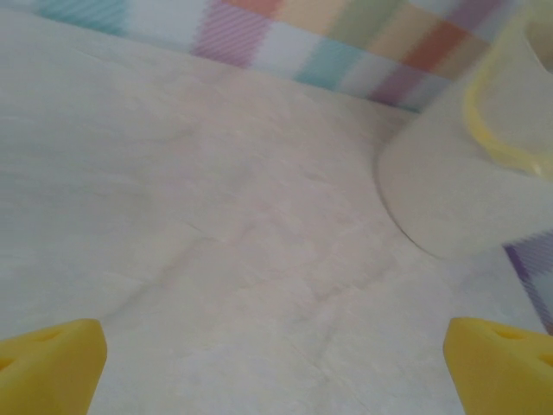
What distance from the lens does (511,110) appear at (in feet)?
1.140

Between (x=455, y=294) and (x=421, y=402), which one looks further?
(x=455, y=294)

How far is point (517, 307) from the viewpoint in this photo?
56.1 centimetres

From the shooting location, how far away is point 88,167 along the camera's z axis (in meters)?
0.317

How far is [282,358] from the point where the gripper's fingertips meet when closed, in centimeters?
25.5

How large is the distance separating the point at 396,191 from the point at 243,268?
10.49 inches

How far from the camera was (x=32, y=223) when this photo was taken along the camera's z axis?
27.3cm

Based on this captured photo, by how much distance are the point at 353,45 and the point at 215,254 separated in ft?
1.301

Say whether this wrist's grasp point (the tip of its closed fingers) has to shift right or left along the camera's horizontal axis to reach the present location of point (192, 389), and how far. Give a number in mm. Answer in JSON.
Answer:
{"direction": "left", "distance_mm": 65}

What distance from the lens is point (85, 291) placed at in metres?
0.269

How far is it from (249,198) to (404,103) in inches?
18.58

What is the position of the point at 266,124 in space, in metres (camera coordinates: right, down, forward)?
(-0.007, -0.116, 0.466)

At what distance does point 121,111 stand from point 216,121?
0.362 ft

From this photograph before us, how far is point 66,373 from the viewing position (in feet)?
0.254

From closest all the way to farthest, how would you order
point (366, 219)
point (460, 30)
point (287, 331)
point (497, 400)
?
point (497, 400), point (287, 331), point (366, 219), point (460, 30)

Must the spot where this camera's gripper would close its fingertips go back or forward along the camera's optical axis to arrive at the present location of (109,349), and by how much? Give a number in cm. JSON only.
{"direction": "forward", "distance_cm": 16.6}

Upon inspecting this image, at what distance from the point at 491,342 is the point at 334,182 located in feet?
1.351

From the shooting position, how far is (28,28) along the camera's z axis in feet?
1.155

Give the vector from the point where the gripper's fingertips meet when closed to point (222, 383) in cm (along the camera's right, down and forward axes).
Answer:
(-4.3, 11.4, 19.4)

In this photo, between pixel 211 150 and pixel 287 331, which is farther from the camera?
pixel 211 150

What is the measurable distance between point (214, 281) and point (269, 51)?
0.346 m

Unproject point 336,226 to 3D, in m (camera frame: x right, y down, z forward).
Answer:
(0.084, 0.023, 0.440)

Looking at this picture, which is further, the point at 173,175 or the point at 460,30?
the point at 460,30

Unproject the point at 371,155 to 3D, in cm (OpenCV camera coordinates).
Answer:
(16.3, -8.7, 55.5)

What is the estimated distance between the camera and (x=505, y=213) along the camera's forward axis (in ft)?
1.307

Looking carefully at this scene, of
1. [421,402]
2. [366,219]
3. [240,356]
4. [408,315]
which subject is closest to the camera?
[240,356]

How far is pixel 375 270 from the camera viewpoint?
43.8 centimetres
